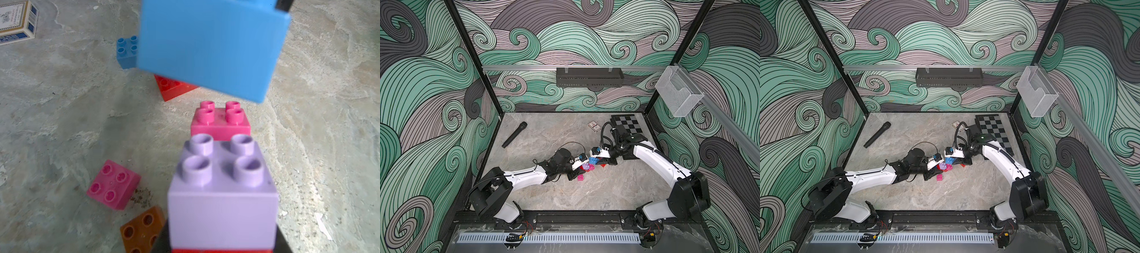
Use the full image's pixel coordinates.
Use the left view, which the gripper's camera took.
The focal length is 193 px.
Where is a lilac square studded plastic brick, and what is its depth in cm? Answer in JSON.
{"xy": [223, 197], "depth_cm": 5.1}
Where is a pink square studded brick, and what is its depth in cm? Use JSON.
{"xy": [221, 123], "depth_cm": 9.0}
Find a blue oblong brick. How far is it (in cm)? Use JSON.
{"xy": [211, 39], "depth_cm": 5.3}
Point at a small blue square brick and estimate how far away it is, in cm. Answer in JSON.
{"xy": [127, 51], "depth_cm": 24.2}
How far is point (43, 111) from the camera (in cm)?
22.3
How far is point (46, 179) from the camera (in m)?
0.19
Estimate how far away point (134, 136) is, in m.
0.21
